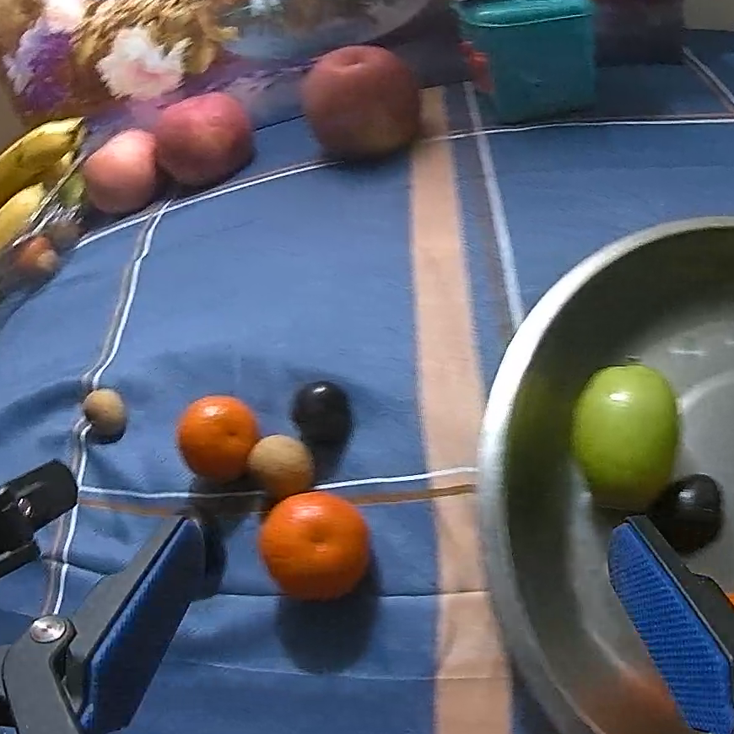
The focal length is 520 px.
What's the grasp width for the orange located at (312,537)? A rough figure will do. Roughly 4 cm
What distance is the orange located at (312,537) from the camera at? A rough figure will do. Roughly 17 cm
